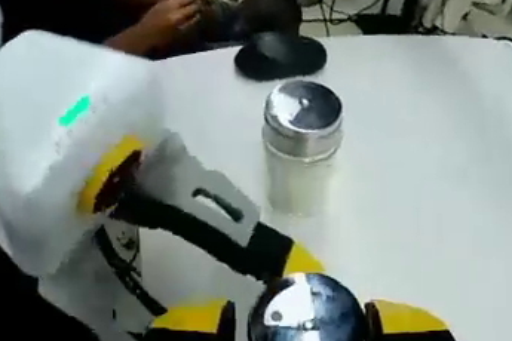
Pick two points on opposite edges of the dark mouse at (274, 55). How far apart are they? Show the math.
Physical size ≈ 10.1 cm
Opposite edges: (234, 60), (324, 49)
Apparent size = √((324 − 234)² + (60 − 49)²) = 91 px
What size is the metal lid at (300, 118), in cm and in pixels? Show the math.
Physical size ≈ 4.2 cm
Opposite edges: (264, 116), (341, 121)
Apparent size = √((341 − 264)² + (121 − 116)²) = 77 px
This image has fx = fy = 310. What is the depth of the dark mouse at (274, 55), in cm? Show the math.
Distance = focal length × physical size ÷ apparent size = 310 × 10.1 ÷ 91 = 34.4 cm
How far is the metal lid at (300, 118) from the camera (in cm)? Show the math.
Distance = focal length × physical size ÷ apparent size = 310 × 4.2 ÷ 77 = 16.9 cm
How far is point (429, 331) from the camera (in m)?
0.076
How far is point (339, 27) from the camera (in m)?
1.882
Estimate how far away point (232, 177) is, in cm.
24.4
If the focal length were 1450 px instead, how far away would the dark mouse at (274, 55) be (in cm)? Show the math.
Distance = focal length × physical size ÷ apparent size = 1450 × 10.1 ÷ 91 = 160.9 cm
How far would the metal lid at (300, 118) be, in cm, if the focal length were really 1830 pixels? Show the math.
Distance = focal length × physical size ÷ apparent size = 1830 × 4.2 ÷ 77 = 99.8 cm
